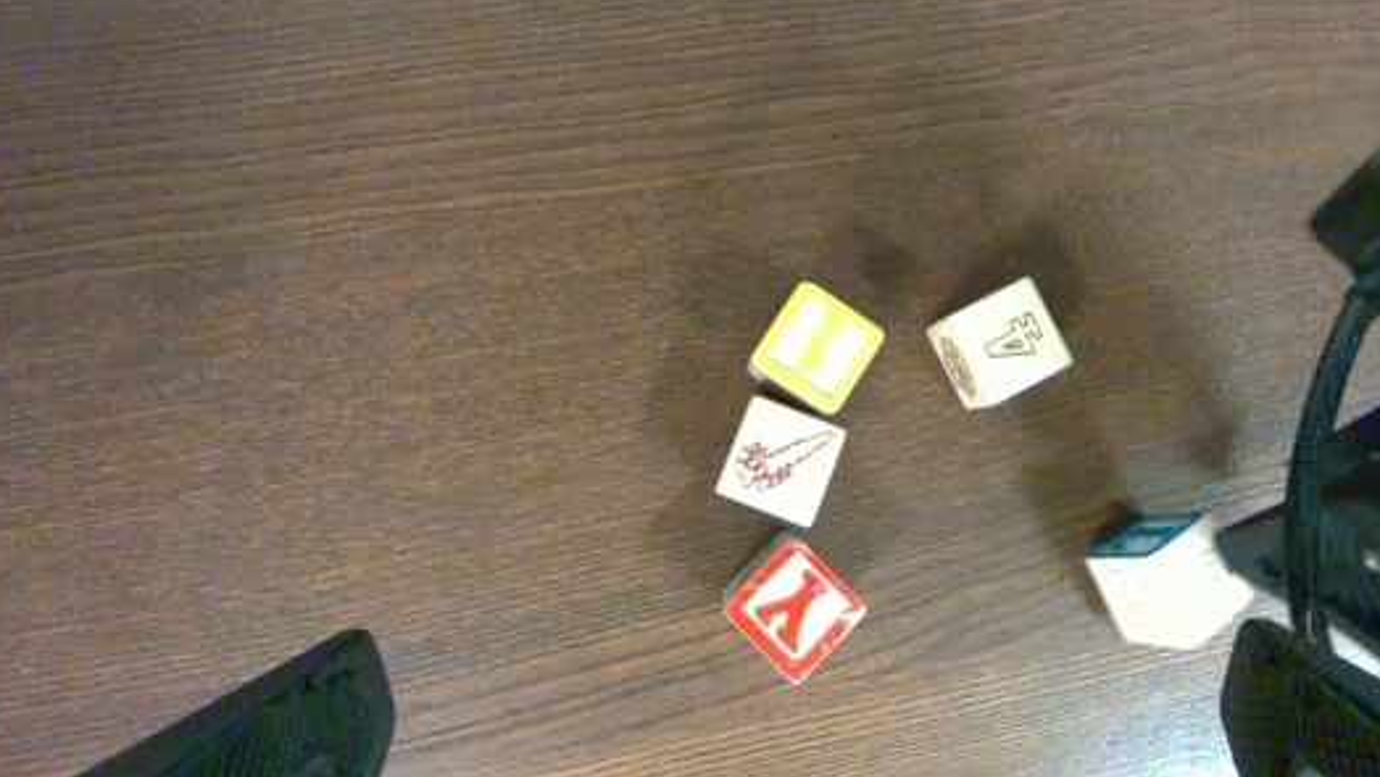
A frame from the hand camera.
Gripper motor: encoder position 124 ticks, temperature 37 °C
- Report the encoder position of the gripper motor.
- The gripper motor's encoder position is 124 ticks.
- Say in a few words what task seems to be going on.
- Picking up or arranging toy blocks
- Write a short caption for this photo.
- Several toy blocks with letters, a number and pictures lie scattered on a dark wood-grain surface near a robot's gripper.
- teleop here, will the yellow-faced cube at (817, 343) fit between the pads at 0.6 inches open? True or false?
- false
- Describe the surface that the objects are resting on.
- The objects are on a dark brown surface with a visible wood grain.
